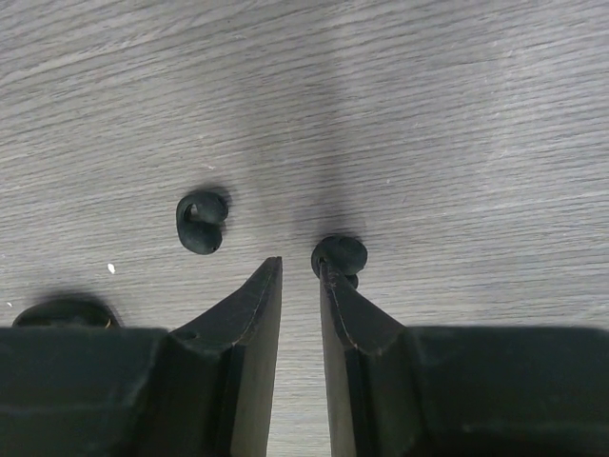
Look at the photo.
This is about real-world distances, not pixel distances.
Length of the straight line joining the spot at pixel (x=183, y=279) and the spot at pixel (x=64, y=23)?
About 4.4 in
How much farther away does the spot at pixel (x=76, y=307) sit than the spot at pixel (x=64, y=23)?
About 2.2 in
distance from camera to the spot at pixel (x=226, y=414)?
About 2.4 in
